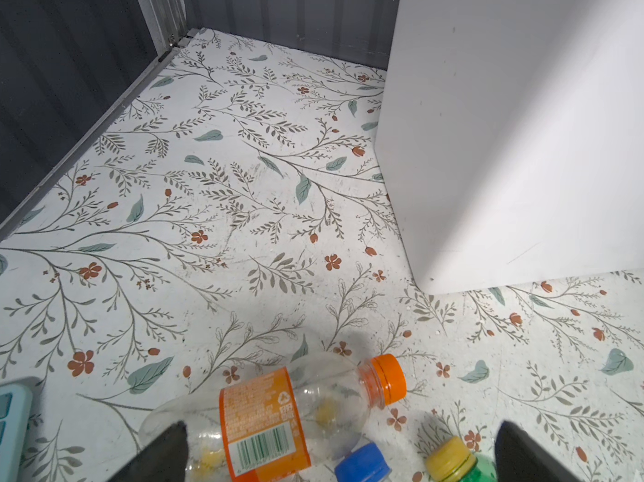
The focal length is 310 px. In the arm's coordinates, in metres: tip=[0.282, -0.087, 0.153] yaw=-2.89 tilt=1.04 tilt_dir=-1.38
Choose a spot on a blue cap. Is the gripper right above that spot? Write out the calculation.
Blue cap: pixel (362, 469)
Going straight down, the gripper lands at: (320, 460)
Error right in the image ≈ 0.025 m
Error up in the image ≈ -0.004 m
Image right, in the arm's axes = (cos(yaw), sin(yaw)) = (cos(-2.89), sin(-2.89)) = (-0.969, -0.249)
Image up, in the arm's axes = (-sin(yaw), cos(yaw)) = (0.249, -0.969)
Move = error right × image right + error up × image up = 0.025 × (-0.969, -0.249) + (-0.004) × (0.249, -0.969) = (-0.025, -0.002) m
Target = tip + move = (0.282, -0.087) + (-0.025, -0.002) = (0.257, -0.089) m
Length of the move = √((-0.025)² + (-0.002)²) = 0.025 m
Lined up (within 0.02 m)? 0.025 ≥ 0.02, so no
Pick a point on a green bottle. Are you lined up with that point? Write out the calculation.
Green bottle: pixel (463, 473)
Going straight down, the gripper lands at: (320, 460)
Error right in the image ≈ 0.092 m
Error up in the image ≈ -0.007 m
Image right, in the arm's axes = (cos(yaw), sin(yaw)) = (cos(-2.89), sin(-2.89)) = (-0.969, -0.249)
Image up, in the arm's axes = (-sin(yaw), cos(yaw)) = (0.249, -0.969)
Move = error right × image right + error up × image up = 0.092 × (-0.969, -0.249) + (-0.007) × (0.249, -0.969) = (-0.091, -0.016) m
Target = tip + move = (0.282, -0.087) + (-0.091, -0.016) = (0.191, -0.103) m
Length of the move = √((-0.091)² + (-0.016)²) = 0.092 m
Lined up (within 0.02 m)? 0.092 ≥ 0.02, so no
